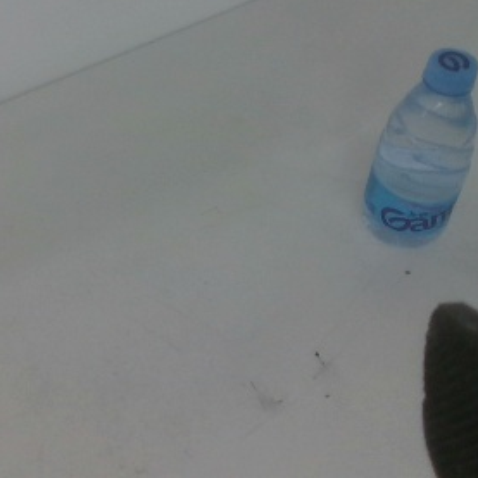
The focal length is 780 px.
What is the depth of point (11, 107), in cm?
70.8
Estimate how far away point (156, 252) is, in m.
0.600
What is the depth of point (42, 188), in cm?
64.5
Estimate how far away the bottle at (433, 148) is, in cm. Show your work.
Physical size ≈ 6.0 cm
Edge pixels: (384, 132), (471, 161)
Size in the image = √((471 − 384)² + (161 − 132)²) = 92 px
Distance = focal length × physical size / size in the image = 780 × 6.0 / 92 = 50.9 cm
